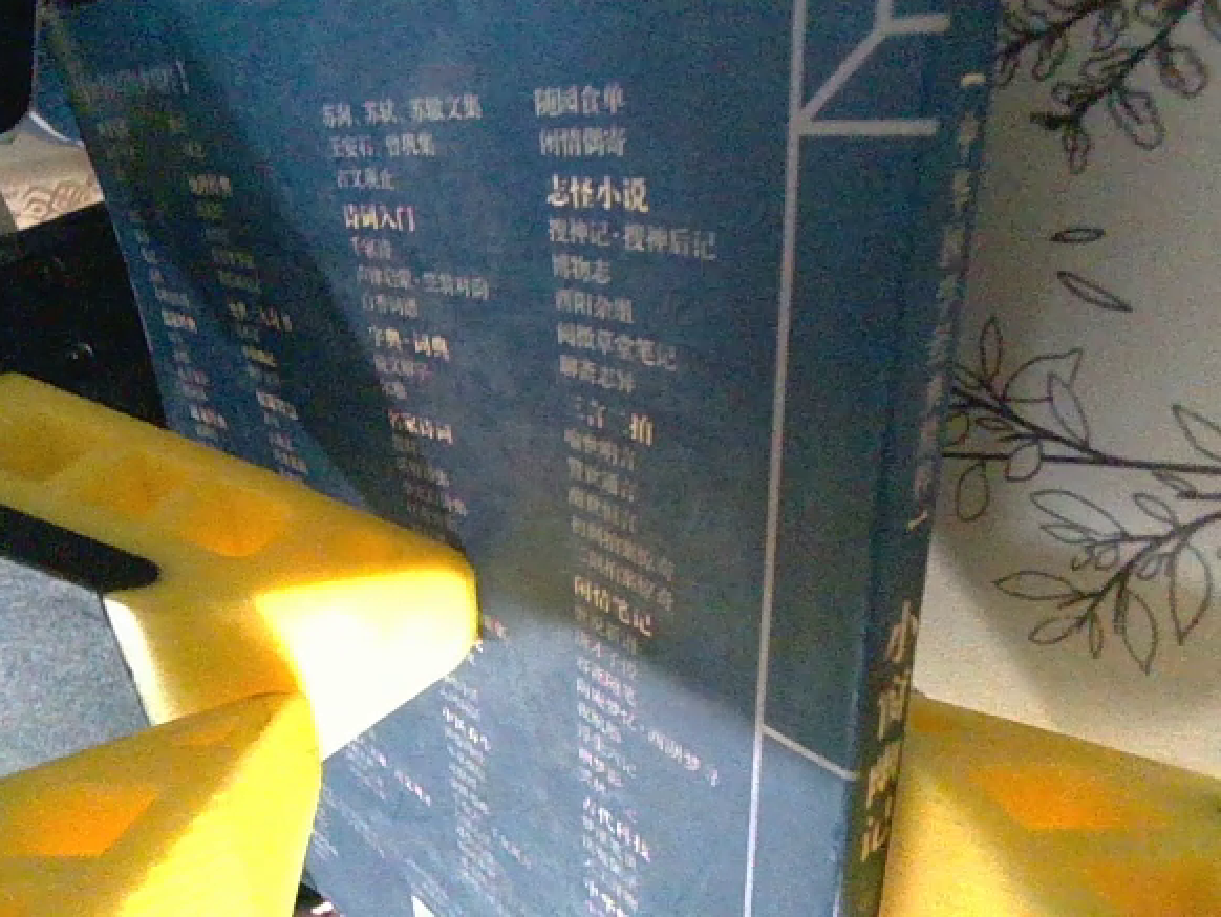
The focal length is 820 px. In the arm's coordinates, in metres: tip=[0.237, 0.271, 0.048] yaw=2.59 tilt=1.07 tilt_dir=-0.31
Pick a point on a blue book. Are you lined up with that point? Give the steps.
Blue book: at (613, 435)
Spot straight below the gripper: (566, 725)
Error right in the image: about 0.001 m
Error up in the image: about 0.040 m
Image right, in the arm's axes = (cos(yaw), sin(yaw)) = (cos(2.59), sin(2.59)) = (-0.852, 0.524)
Image up, in the arm's axes = (-sin(yaw), cos(yaw)) = (-0.524, -0.852)
Move = error right * image right + error up * image up = 0.001 * (-0.852, 0.524) + 0.040 * (-0.524, -0.852) = (-0.022, -0.034) m
Target = tip + move = (0.237, 0.271) + (-0.022, -0.034) = (0.215, 0.237) m
Length of the move = sqrt((-0.022)^2 + (-0.034)^2) = 0.040 m
Lined up (within 0.02 m)? 0.040 >= 0.02, so no
